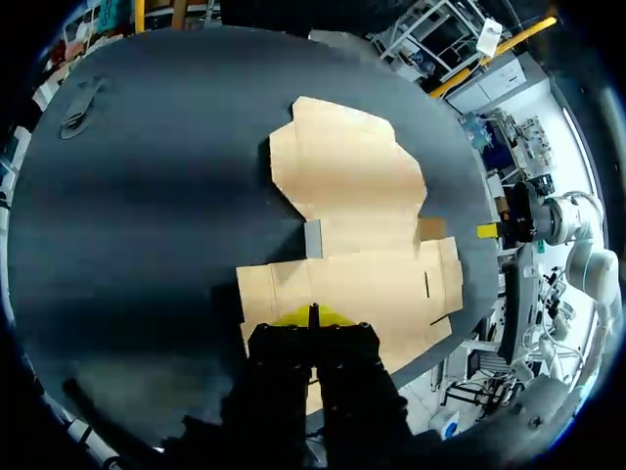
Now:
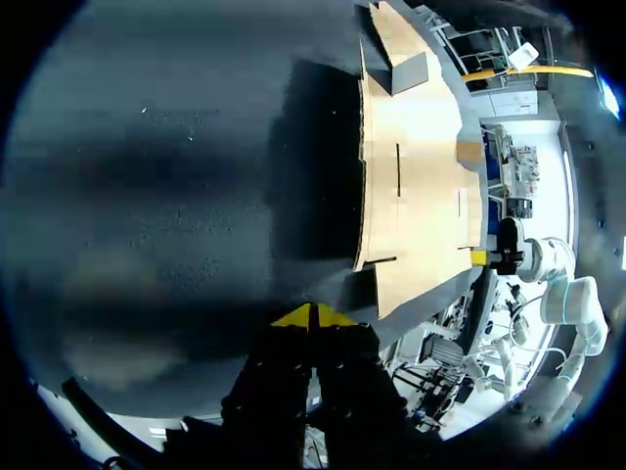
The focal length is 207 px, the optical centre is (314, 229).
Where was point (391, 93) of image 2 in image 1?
[305, 255]
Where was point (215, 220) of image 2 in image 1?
[209, 386]
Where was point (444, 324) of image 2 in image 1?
[488, 336]
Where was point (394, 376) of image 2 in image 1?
[447, 395]
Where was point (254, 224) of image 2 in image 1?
[225, 385]
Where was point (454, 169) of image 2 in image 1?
[414, 259]
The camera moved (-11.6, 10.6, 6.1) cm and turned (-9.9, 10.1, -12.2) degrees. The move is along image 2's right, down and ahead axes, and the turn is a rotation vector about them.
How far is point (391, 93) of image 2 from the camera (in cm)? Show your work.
In image 1: (305, 255)
Lens distortion: too large to triangulate
Depth by eye: about 14.6 cm
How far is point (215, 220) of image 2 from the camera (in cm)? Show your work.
In image 1: (209, 386)
Lens distortion: too large to triangulate
Depth by eye: about 7.8 cm
